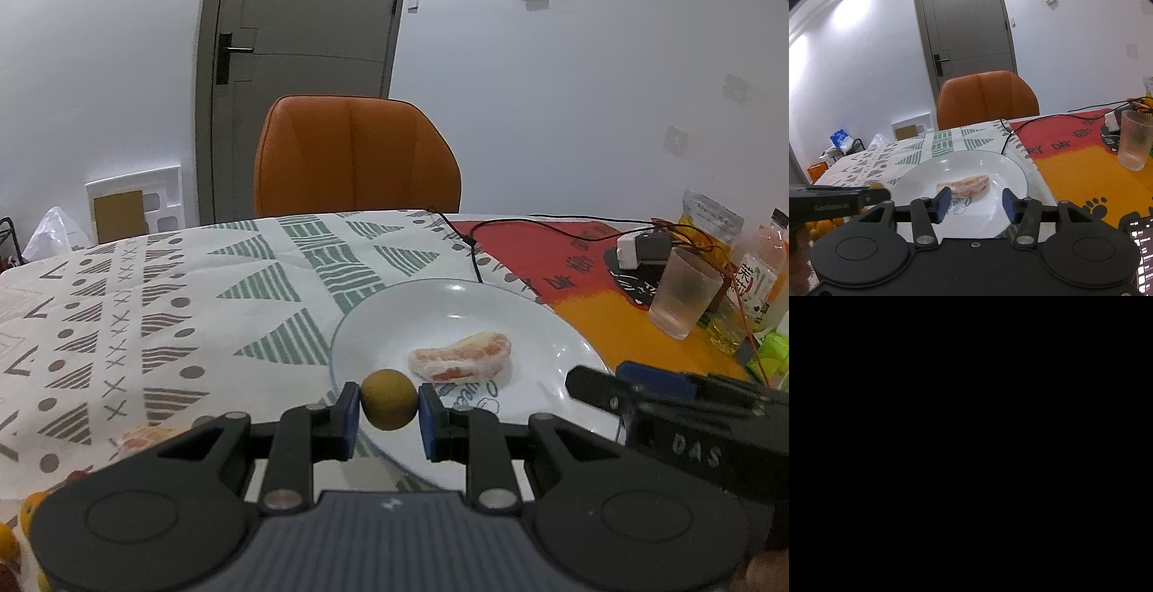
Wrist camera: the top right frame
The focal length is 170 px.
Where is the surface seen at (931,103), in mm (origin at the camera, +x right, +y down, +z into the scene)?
(-457, -484, 1644)

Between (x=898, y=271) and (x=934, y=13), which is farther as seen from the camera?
(x=934, y=13)

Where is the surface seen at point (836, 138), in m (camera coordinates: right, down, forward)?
(-1.593, -0.137, 1.445)

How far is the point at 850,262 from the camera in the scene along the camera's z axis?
0.035 meters

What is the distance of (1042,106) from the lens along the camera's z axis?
1283 mm

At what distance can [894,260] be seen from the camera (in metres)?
0.041

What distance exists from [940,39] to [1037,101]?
1232mm

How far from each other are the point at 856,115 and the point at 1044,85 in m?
1.929

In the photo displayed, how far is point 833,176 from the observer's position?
405 mm

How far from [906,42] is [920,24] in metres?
0.231

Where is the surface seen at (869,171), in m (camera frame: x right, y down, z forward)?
(-0.282, 0.057, 0.385)

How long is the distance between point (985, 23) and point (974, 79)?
108.2 cm

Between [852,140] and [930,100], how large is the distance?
1073 millimetres

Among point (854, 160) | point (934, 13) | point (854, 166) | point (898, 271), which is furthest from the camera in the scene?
point (934, 13)

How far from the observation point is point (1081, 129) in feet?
1.353

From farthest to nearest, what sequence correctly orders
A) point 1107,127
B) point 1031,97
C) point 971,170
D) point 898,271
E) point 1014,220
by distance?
1. point 1031,97
2. point 1107,127
3. point 971,170
4. point 1014,220
5. point 898,271

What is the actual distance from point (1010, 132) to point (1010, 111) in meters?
0.405

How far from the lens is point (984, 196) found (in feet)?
0.815

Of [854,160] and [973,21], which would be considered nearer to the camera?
[854,160]

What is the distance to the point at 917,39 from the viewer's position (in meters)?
1.339

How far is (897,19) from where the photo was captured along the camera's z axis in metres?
1.191

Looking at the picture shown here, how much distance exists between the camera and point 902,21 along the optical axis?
3.993 ft
